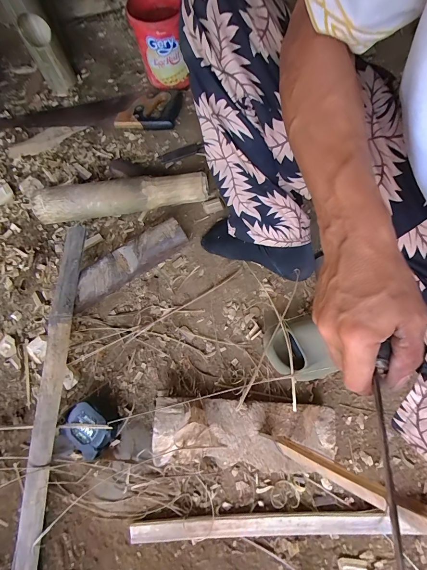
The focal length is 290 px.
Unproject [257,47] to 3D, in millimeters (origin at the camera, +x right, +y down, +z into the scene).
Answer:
(52, -285, 353)

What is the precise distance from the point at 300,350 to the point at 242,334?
113 mm

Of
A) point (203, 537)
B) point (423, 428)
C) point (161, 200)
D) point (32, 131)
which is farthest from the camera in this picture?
point (32, 131)

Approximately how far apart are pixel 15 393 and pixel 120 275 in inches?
11.63

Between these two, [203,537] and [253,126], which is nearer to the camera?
[253,126]

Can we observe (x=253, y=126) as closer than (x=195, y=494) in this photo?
Yes

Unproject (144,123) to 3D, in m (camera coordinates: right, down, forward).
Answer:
(-0.166, -0.387, 0.704)

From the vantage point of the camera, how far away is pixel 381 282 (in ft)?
0.71

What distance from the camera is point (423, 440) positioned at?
39.2 cm

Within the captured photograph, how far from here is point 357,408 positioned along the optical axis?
529mm

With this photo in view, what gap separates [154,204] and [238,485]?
0.55 meters

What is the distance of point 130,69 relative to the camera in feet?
2.55

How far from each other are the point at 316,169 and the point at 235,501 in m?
0.52

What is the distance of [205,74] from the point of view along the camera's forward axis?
1.281ft

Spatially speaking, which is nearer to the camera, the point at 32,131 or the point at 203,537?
the point at 203,537

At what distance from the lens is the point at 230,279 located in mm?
602

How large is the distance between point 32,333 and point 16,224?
25.4cm

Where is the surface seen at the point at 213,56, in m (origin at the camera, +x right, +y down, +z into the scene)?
(0.000, -0.287, 0.369)

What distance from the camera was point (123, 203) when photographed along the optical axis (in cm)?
60.2

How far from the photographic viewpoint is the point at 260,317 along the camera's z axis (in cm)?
57.3

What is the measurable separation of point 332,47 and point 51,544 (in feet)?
2.49

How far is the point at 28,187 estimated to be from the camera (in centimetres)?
66.1

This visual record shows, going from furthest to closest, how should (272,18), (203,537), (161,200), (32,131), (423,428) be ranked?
(32,131) > (161,200) > (203,537) > (423,428) > (272,18)
